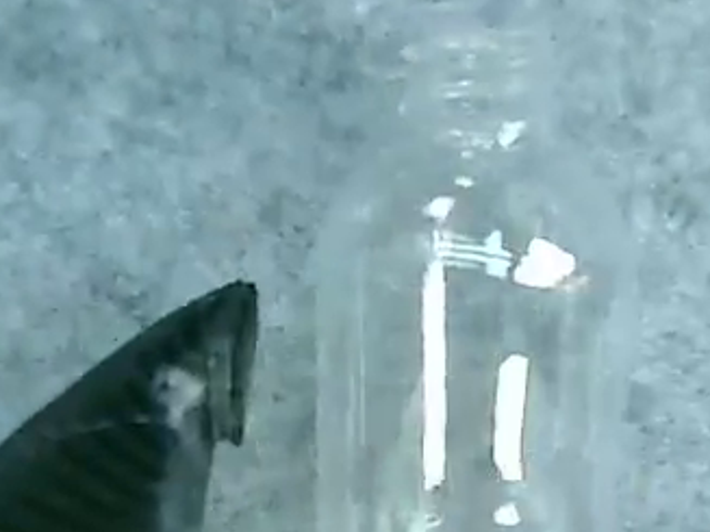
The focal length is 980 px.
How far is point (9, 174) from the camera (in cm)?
13.9
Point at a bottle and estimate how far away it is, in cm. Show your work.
Position in the image: (472, 257)
Edge pixels: (318, 336), (615, 336)
Size in pixels = 615 - 318 = 297 px
Physical size: about 4.6 cm
Distance = focal length * physical size / size in pixels = 980 * 4.6 / 297 = 15.2 cm
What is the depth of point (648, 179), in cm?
14.5
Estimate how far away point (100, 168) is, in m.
0.140
